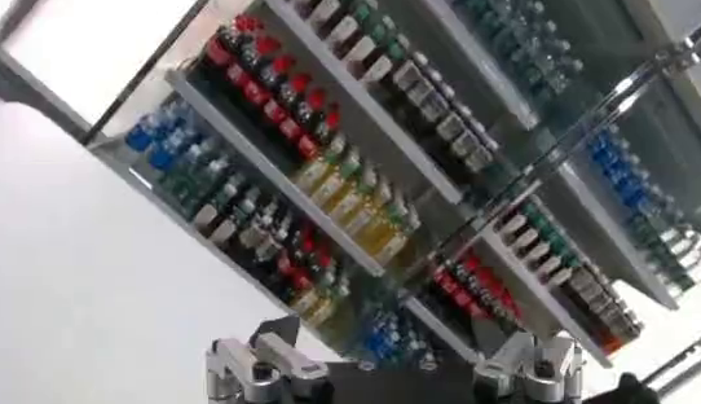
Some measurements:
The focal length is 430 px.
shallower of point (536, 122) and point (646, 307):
point (536, 122)
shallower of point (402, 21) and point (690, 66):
point (690, 66)
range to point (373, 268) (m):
1.4
